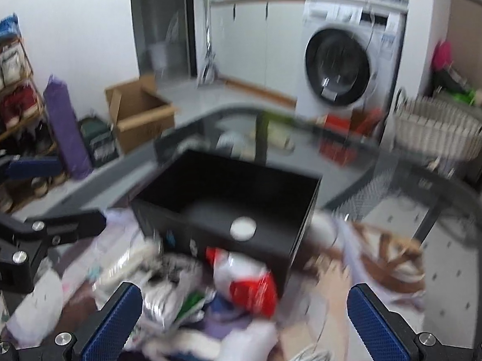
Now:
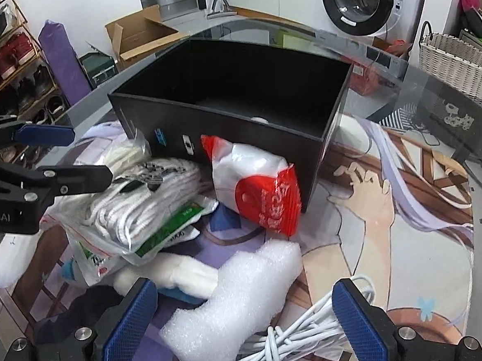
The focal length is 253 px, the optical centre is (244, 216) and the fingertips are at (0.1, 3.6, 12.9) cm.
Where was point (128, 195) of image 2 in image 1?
[155, 285]
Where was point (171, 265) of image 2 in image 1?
[186, 336]
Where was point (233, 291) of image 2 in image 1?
[230, 354]
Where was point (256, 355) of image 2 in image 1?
out of view
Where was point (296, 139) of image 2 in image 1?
[274, 251]
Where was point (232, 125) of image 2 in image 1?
[228, 239]
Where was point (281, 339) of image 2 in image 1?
out of view
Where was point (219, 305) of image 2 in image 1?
out of view
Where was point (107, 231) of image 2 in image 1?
[144, 311]
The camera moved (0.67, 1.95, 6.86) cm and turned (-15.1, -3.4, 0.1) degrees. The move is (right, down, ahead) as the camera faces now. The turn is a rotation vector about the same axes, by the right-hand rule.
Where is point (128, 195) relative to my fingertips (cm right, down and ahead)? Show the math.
In image 1: (155, 285)
Lens distortion: small
Without the rotation = (155, 285) rotated by (15.1, 3.4, -0.1) degrees = (174, 216)
Disparity in x = 174 − 128 = 46 px
Pixels from centre = 174 − 244 = -70 px
Depth = (focal length × move right − pixels from centre × move ahead) ÷ disparity = (253 × 0.67 − (-70) × 6.86) ÷ 46 = (169.51 − (-480.2)) ÷ 46 = 649.71 ÷ 46 = 14.1 cm
Right of the camera ≈ -7.0 cm
Down from the camera ≈ -1.3 cm
From the fingertips = (right, down, depth) − fingertips = (-7.0, -1.3, 14.1) − (0.1, 3.6, 12.9) = (-7.1, -4.9, 1.2) cm
Between the fingers? no
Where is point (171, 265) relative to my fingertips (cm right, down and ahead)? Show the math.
In image 1: (186, 336)
Lens distortion: too large to triangulate
Depth by eye ≈ 14.4 cm
Right of the camera ≈ -4.3 cm
Down from the camera ≈ 2.9 cm
From the fingertips = (right, down, depth) − fingertips = (-4.3, 2.9, 14.4) − (0.1, 3.6, 12.9) = (-4.4, -0.7, 1.5) cm
Between the fingers? no
